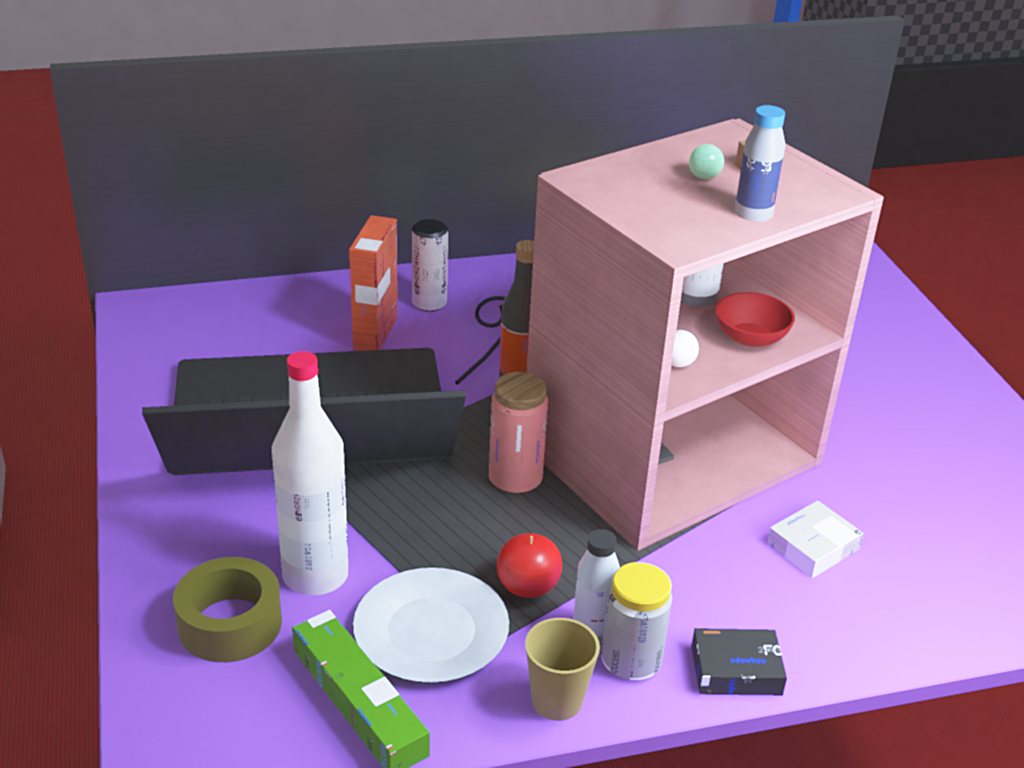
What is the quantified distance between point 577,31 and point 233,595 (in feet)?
13.51

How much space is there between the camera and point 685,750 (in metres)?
2.40

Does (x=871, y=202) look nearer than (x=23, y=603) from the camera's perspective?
Yes

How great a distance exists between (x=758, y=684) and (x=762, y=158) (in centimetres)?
55.8

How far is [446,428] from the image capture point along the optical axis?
1.60 meters

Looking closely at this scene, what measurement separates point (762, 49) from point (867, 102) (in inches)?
8.92

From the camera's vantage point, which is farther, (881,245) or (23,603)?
(881,245)

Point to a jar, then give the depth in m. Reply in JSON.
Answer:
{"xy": [518, 432], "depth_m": 1.595}

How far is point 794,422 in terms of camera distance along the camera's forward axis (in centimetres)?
173.0

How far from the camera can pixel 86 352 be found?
10.960 ft

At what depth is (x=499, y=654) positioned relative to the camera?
144.3 centimetres

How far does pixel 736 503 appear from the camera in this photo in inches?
65.32

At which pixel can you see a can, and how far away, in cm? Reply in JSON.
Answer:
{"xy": [429, 264], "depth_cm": 194.2}

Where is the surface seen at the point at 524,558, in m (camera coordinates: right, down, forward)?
(0.014, 0.195, 1.471)

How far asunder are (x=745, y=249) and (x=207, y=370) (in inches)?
31.48

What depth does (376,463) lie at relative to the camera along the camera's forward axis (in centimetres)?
169.4

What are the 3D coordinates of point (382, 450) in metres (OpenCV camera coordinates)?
(-0.162, 0.083, 1.652)

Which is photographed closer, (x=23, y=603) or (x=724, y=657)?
(x=724, y=657)

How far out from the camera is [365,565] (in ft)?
5.07
